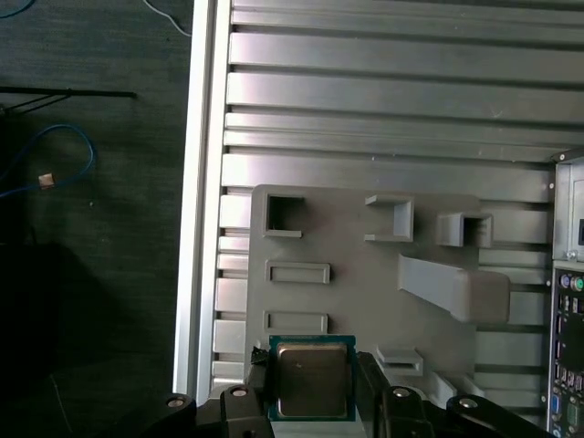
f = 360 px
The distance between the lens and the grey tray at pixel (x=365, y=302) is 34.0 centimeters.
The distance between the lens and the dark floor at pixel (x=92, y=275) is 120.3 centimeters.
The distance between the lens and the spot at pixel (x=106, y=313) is 120.0 centimeters.
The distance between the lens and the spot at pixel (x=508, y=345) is 34.7 centimeters.
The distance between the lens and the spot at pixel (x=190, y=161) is 34.8 centimeters.
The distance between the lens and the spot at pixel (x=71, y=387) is 119.6 centimeters.
